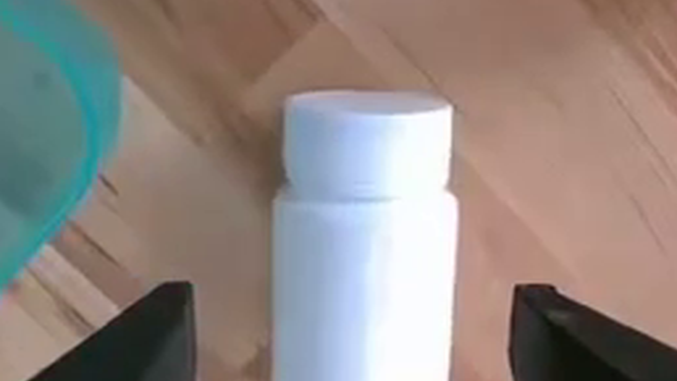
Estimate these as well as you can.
Prompt: is pixel (232, 361) behind pixel (292, 300) depth-wise
Options: No | Yes
Response: Yes

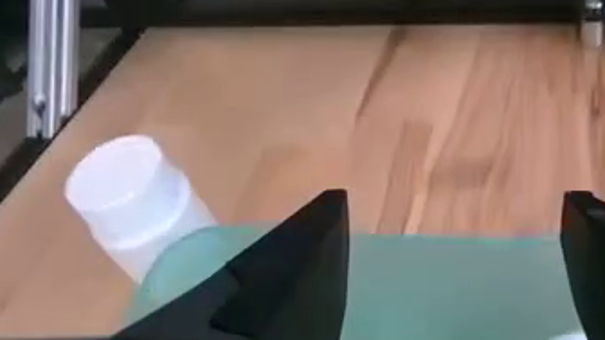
Prompt: is pixel (578, 240) behind pixel (505, 261) depth-wise
Options: No | Yes
Response: No

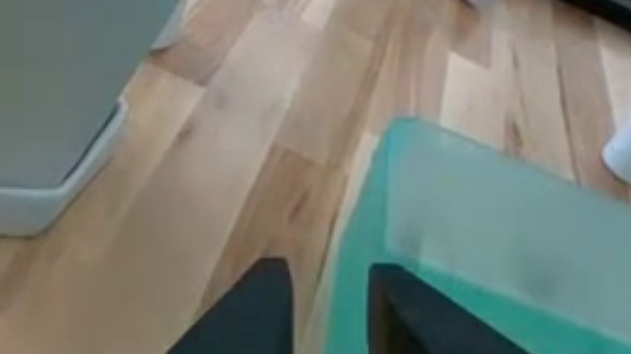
Prompt: is pixel (548, 298) behind pixel (23, 111) depth-wise
Options: No | Yes
Response: Yes

